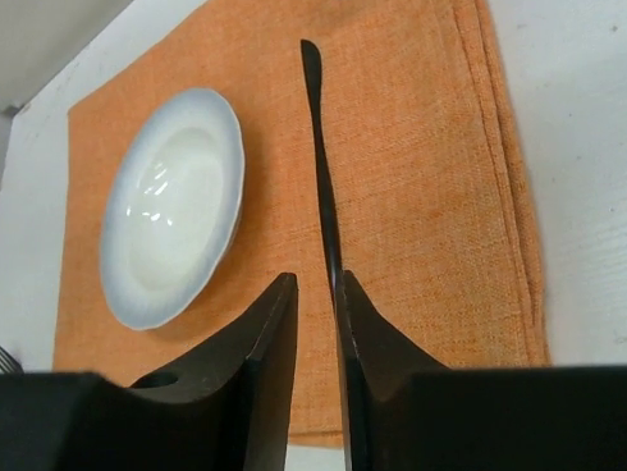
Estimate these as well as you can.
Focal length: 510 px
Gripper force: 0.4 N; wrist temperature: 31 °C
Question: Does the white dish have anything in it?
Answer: No, it looks empty apart from some shiny reflections of light.

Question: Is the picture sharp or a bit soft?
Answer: It is a bit soft, with fine details slightly smeared.

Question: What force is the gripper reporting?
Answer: 0.4 N

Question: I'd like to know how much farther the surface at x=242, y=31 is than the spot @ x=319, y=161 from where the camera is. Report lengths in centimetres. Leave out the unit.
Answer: 9.0

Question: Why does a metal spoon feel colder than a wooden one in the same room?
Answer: Metal conducts heat away from your hand faster than wood does.

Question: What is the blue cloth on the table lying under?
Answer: The cloth is orange, not blue; it's under a white dish and a thin dark utensil.

